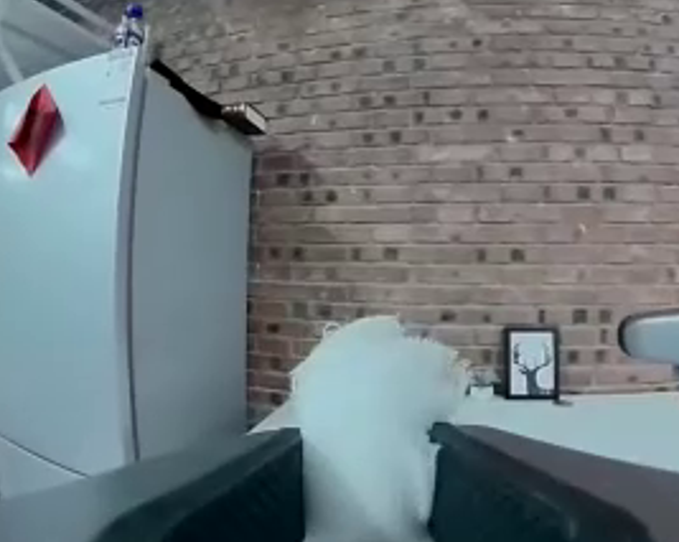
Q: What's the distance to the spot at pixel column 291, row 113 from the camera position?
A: About 120.9 centimetres
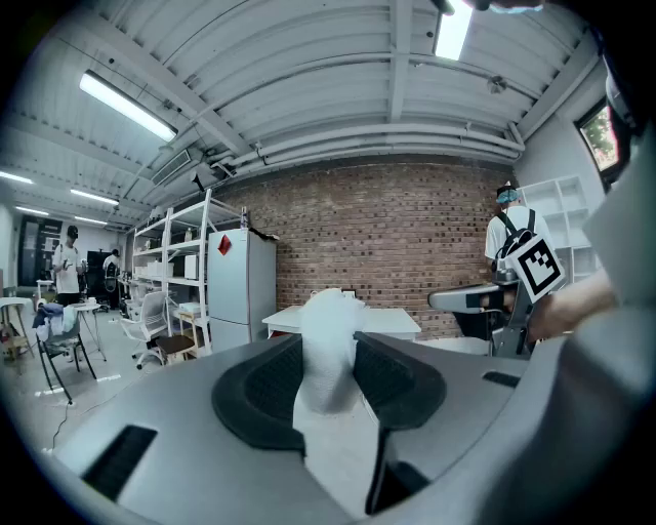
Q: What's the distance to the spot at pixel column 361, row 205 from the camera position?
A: About 168.8 centimetres
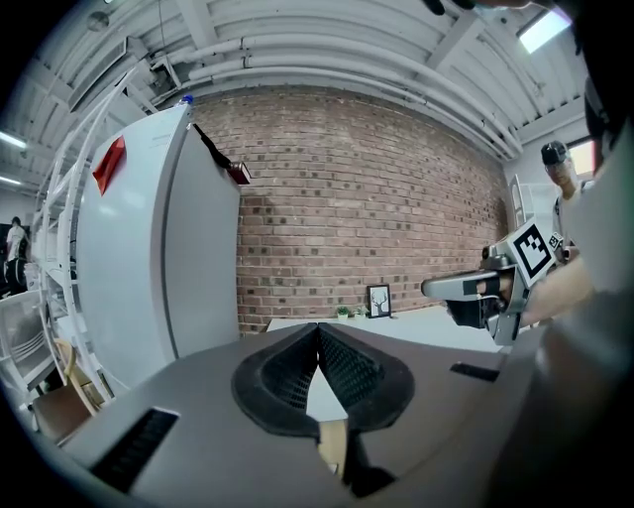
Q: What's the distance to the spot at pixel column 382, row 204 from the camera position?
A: About 92.3 centimetres
